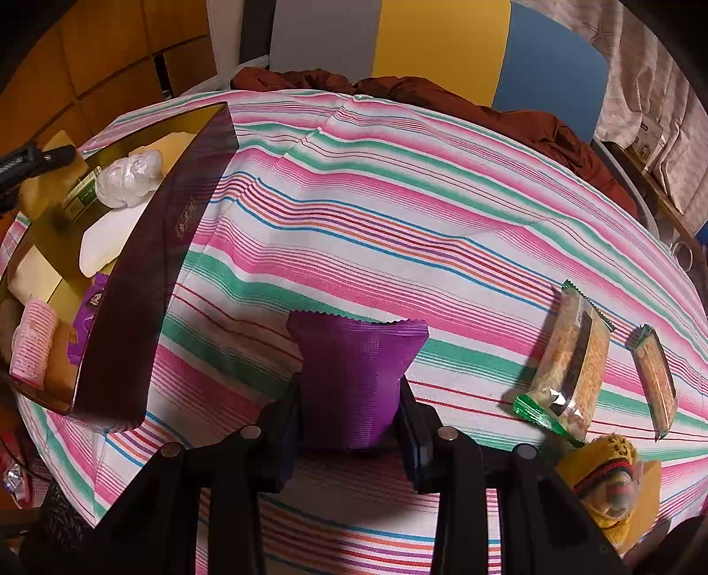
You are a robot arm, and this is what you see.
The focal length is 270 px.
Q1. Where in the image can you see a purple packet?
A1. column 359, row 354

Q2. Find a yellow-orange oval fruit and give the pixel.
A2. I can't find the yellow-orange oval fruit in this picture.

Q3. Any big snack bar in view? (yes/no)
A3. yes

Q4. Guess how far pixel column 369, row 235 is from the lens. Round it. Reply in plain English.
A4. Pixel column 369, row 235 lies at roughly 0.17 m from the camera.

